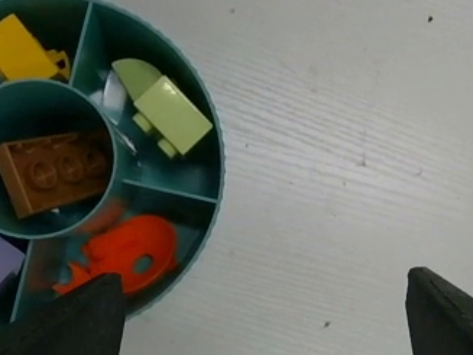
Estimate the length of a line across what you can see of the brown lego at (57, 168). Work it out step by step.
True size: about 3.2 cm
Edges: (48, 137), (68, 203)
Size in the image = sqrt((68 - 48)^2 + (203 - 137)^2) = 69 px
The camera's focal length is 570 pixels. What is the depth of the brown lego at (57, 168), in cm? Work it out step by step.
Depth = focal length * true size / size in the image = 570 * 3.2 / 69 = 26.4 cm
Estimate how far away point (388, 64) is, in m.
0.36
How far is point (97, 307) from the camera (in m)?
0.13
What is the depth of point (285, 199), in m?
0.35
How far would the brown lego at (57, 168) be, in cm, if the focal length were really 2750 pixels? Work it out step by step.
Depth = focal length * true size / size in the image = 2750 * 3.2 / 69 = 127.5 cm
